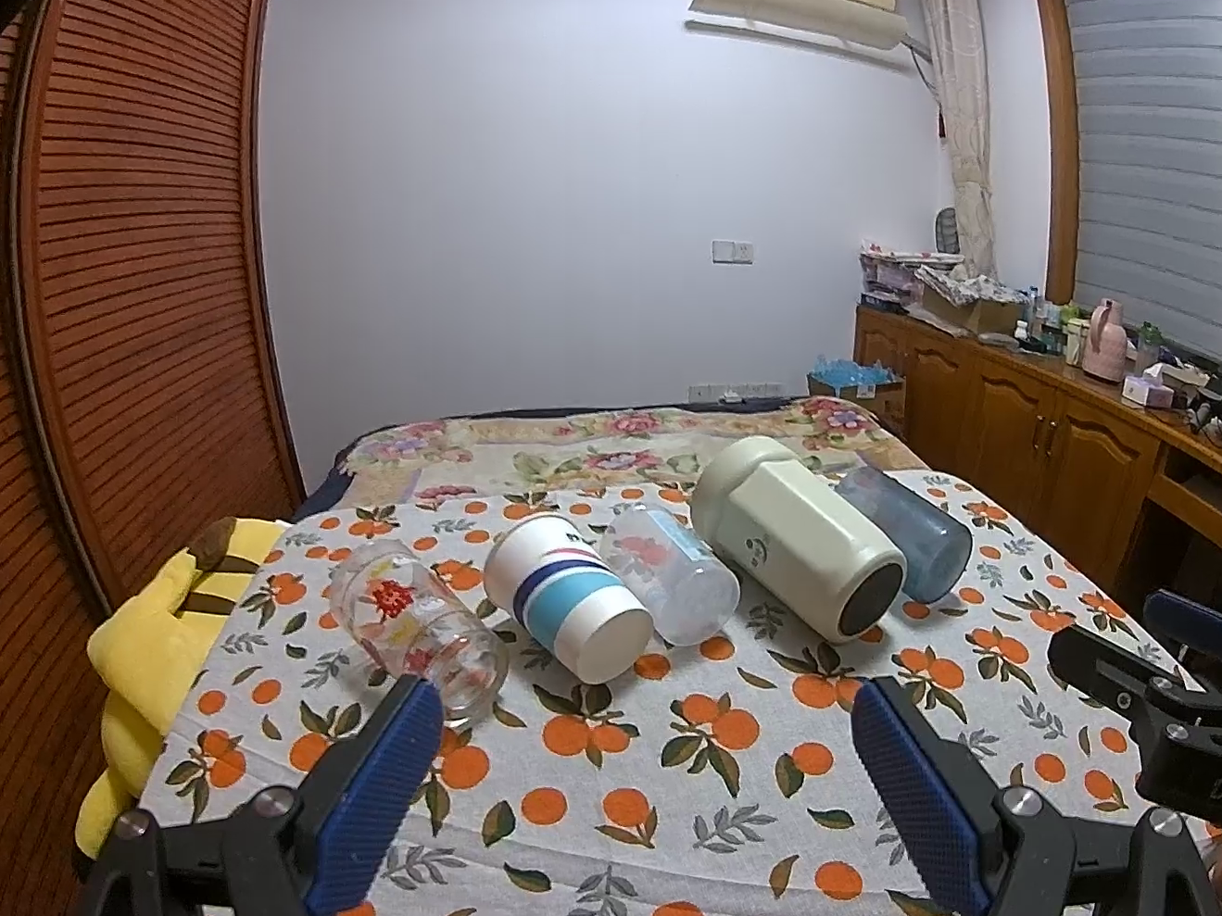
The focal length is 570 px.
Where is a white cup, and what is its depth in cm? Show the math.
Location: (543, 574)
Opposite edges: (505, 535), (633, 663)
Apparent size = sqrt((633 - 505)^2 + (663 - 535)^2) = 181 px
Physical size: about 10.1 cm
Distance from the camera = focal length * physical size / apparent size = 570 * 10.1 / 181 = 31.8 cm
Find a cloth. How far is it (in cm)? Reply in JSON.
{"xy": [661, 871], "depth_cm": 20.4}
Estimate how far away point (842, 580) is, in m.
0.30
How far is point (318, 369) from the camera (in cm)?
195.1
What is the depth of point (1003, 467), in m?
1.52
